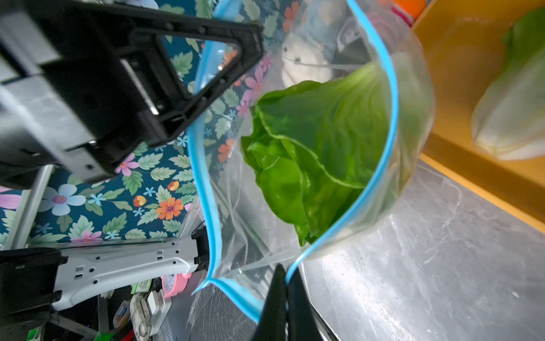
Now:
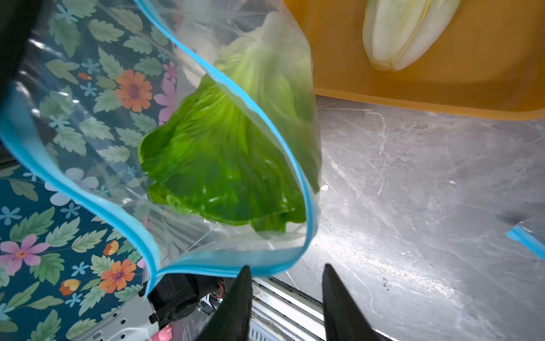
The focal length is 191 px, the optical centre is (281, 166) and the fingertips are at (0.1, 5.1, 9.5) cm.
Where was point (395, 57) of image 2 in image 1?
[502, 148]
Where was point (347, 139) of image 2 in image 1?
[412, 196]
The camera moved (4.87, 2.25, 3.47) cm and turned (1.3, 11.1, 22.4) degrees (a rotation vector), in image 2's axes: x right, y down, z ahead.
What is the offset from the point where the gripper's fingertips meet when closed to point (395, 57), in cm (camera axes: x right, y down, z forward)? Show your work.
In image 1: (502, 148)
Lens distortion: small, but non-square pixels can throw off triangulation
Estimated depth: about 23.9 cm
Right of the camera: about 14.2 cm
Down from the camera: about -12.7 cm
Offset = (right, down, depth) - fingertips = (14.2, -12.7, 23.9) - (0.1, 5.1, 9.5) = (14.1, -17.8, 14.4) cm
Would closing now pinch that exact spot? no
